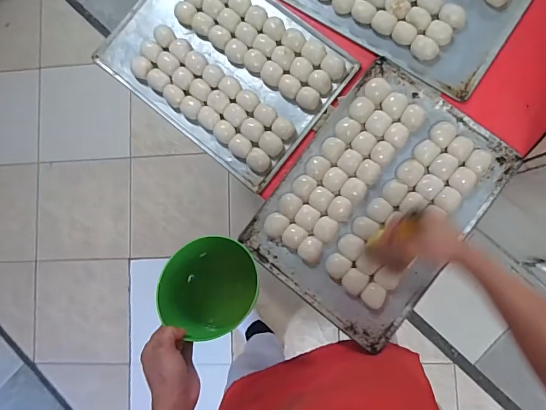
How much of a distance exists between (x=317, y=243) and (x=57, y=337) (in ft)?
4.420

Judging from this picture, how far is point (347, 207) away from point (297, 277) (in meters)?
0.163

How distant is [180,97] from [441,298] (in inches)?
45.62

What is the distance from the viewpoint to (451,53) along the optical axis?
0.709 meters

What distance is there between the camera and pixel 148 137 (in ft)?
5.027

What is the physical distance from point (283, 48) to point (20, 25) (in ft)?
4.741

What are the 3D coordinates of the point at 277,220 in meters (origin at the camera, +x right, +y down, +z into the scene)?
(0.009, 0.029, 0.725)

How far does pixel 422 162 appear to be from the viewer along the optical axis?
27.20 inches

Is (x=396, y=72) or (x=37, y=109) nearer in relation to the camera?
(x=396, y=72)

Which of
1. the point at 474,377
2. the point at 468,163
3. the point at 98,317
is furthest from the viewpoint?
the point at 98,317

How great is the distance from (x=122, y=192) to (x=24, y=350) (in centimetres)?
74.2

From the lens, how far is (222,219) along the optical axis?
4.872 ft

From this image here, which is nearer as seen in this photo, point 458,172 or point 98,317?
point 458,172

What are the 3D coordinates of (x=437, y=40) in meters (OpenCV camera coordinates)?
(0.309, -0.310, 0.693)

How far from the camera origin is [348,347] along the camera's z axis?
0.728 metres

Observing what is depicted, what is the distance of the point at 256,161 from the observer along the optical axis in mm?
738

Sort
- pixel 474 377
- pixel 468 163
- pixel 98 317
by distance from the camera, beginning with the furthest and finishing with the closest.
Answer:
pixel 98 317 > pixel 474 377 > pixel 468 163

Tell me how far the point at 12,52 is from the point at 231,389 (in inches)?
65.10

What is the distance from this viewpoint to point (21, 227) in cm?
156.7

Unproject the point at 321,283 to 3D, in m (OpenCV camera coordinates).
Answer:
(0.092, 0.146, 0.707)

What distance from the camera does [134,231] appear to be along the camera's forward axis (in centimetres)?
153.0

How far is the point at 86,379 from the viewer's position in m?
1.526

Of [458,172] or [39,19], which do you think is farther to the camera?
[39,19]
